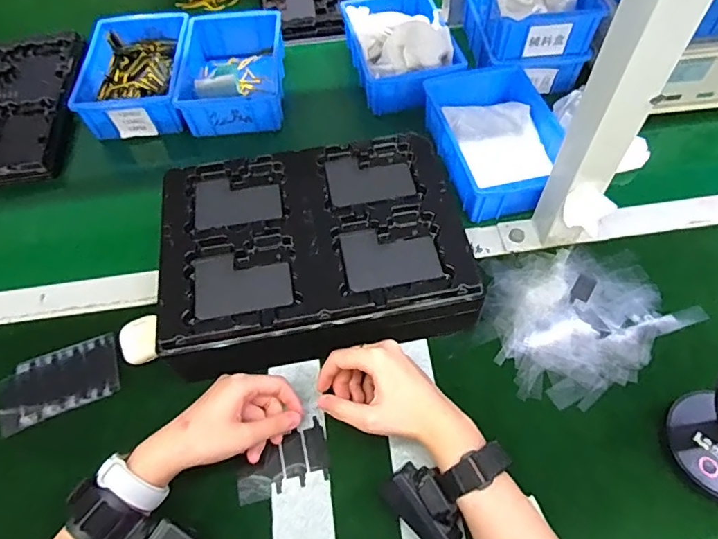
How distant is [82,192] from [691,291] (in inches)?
29.96

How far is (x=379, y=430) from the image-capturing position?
40.2 centimetres

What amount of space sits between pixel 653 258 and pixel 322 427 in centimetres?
40.6

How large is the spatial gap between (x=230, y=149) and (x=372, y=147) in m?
0.262

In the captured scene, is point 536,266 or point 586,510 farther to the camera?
point 536,266

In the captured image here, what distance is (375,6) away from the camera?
73.8cm

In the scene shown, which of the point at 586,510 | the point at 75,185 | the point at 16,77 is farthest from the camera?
the point at 16,77

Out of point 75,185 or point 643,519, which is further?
point 75,185

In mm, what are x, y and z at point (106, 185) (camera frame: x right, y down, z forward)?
(-350, -117, 689)

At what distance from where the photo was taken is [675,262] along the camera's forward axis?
1.771 feet

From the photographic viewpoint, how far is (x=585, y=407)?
1.509 feet

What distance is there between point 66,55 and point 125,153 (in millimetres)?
210

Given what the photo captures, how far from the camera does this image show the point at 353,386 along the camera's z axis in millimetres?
463

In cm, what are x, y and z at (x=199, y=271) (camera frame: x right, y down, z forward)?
(-15.4, 0.2, 47.8)

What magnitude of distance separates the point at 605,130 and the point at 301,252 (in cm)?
29.3

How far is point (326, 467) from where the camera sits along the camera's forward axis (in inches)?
17.53

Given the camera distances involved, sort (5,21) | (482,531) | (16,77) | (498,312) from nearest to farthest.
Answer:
(482,531)
(498,312)
(16,77)
(5,21)

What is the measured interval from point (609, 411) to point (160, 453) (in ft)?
1.304

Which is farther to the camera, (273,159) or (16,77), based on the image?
(16,77)

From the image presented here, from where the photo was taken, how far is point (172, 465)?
0.401 metres

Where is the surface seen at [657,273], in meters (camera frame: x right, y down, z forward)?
(0.327, 0.004, 0.534)

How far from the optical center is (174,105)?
25.08 inches

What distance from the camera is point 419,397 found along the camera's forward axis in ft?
1.363
